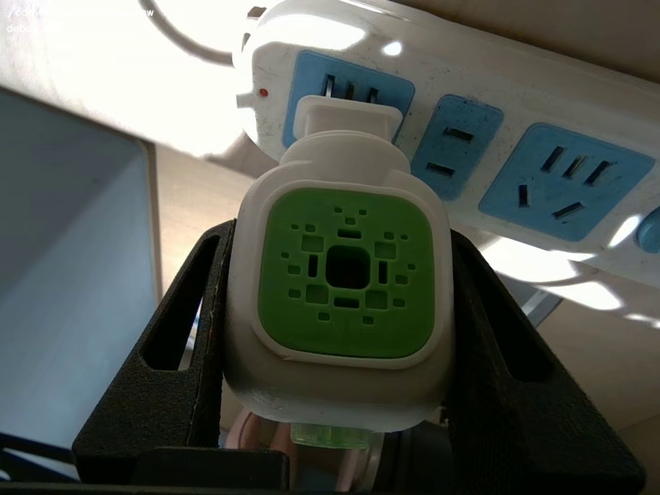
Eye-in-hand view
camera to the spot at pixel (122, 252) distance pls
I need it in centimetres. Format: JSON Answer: {"result_cm": 123}
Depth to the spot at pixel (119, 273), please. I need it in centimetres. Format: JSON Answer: {"result_cm": 126}
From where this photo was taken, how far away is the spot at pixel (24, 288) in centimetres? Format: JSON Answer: {"result_cm": 88}
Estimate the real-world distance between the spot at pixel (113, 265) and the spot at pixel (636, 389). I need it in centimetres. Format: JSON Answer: {"result_cm": 172}
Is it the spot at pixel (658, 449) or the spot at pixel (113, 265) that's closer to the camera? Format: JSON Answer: {"result": "spot at pixel (113, 265)"}
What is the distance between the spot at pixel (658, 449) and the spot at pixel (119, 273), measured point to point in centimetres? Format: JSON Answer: {"result_cm": 193}
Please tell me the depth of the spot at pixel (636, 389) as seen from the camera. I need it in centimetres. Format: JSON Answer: {"result_cm": 155}
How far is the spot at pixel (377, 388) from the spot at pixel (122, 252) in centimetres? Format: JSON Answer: {"result_cm": 129}
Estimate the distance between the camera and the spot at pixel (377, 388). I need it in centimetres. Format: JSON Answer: {"result_cm": 9}
